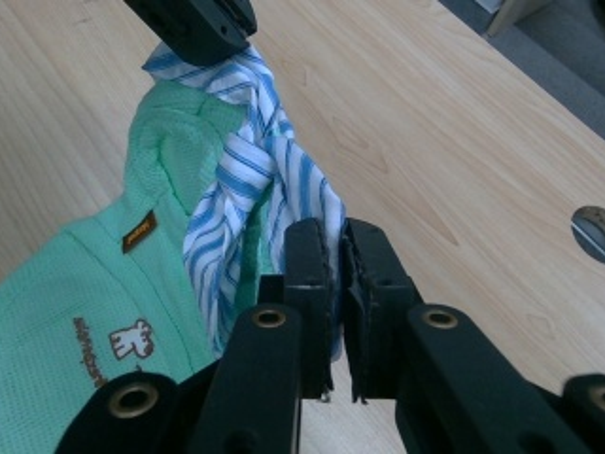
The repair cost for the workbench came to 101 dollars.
Prompt: Need depth of the striped fabric at pixel x=244, y=190 from the camera. [cm]
Response: It's about 11.3 centimeters away.

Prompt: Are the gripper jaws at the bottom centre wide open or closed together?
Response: They are closed together, or nearly so, on the cloth.

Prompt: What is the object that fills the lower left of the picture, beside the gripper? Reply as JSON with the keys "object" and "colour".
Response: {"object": "textured fabric item", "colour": "green"}

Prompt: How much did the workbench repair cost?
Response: 101 dollars

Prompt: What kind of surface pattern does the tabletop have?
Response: The tabletop has a light wood-grain pattern.

